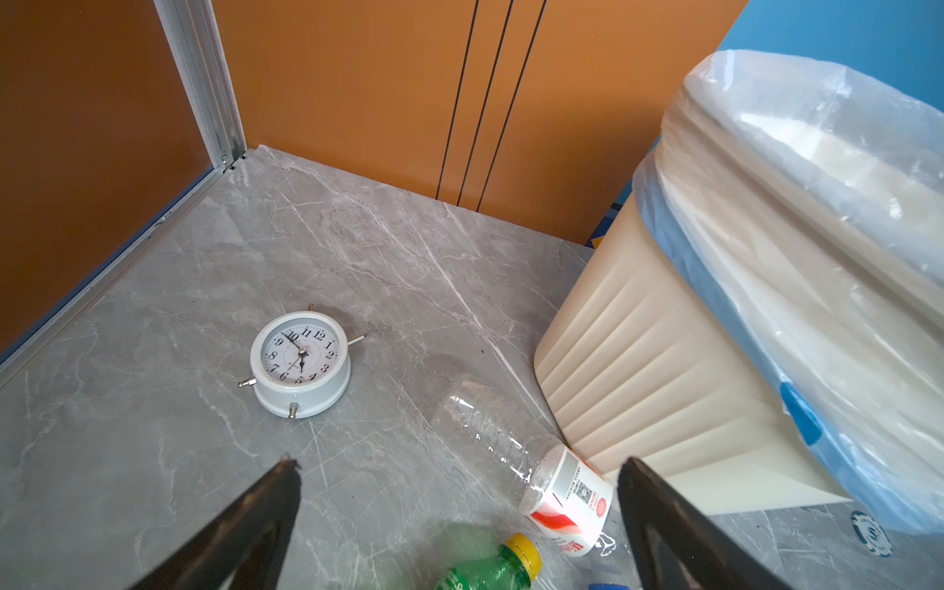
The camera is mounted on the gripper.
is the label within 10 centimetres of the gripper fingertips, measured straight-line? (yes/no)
no
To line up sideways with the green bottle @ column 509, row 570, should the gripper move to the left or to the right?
right
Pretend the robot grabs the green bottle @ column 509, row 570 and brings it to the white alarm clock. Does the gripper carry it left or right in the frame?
left
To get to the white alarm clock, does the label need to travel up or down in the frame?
up
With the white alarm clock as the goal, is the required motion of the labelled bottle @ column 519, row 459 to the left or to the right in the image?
left
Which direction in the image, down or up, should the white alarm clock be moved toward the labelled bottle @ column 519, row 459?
down
